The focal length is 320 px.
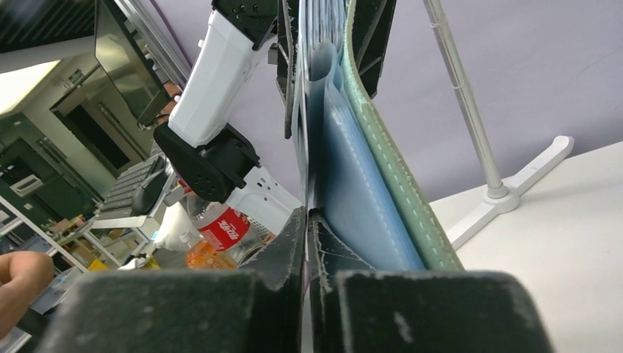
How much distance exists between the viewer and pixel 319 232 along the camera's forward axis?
0.110 metres

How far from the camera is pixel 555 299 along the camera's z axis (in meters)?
0.418

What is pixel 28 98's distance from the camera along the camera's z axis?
14.608ft

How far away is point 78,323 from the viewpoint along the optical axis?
0.031m

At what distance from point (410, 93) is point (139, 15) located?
58.3cm

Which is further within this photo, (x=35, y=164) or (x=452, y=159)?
(x=35, y=164)

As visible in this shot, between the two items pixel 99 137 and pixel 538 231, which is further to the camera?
pixel 99 137

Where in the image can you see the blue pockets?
(356, 184)

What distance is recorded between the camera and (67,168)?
4.758m

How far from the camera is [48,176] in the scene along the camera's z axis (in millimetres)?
4618

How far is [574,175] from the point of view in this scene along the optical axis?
559 millimetres

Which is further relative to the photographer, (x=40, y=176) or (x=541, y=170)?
(x=40, y=176)

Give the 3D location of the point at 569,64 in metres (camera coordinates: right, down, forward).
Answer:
(0.458, -0.200, 0.556)

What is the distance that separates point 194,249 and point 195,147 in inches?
19.12

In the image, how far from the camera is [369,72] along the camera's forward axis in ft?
0.699

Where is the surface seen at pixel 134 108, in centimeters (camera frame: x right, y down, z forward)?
(-43.0, -16.9, 77.2)

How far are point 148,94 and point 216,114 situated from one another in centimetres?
35.2

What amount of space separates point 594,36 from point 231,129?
61.7cm
